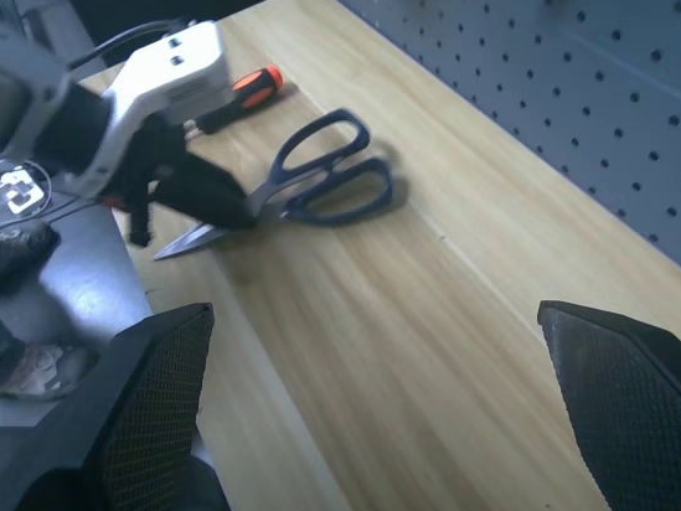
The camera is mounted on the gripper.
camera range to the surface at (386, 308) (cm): 30.9
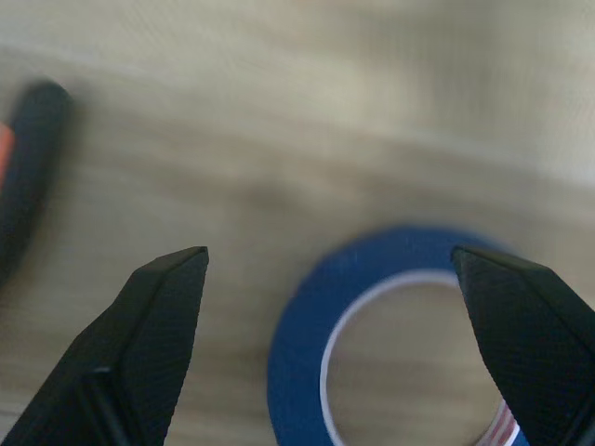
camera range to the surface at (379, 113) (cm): 14.9
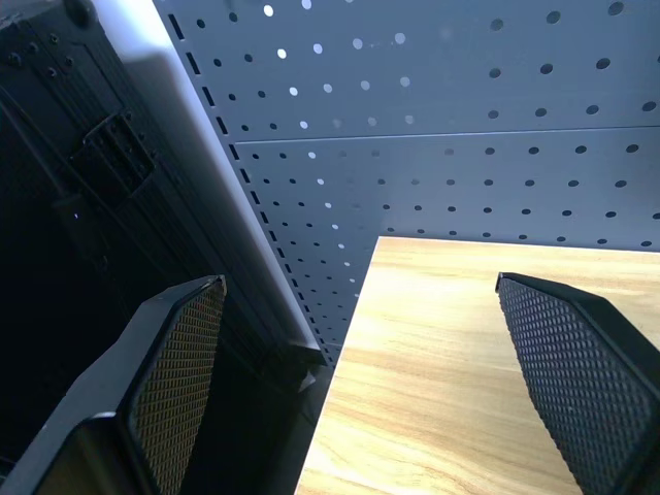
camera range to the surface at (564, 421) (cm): 7.7
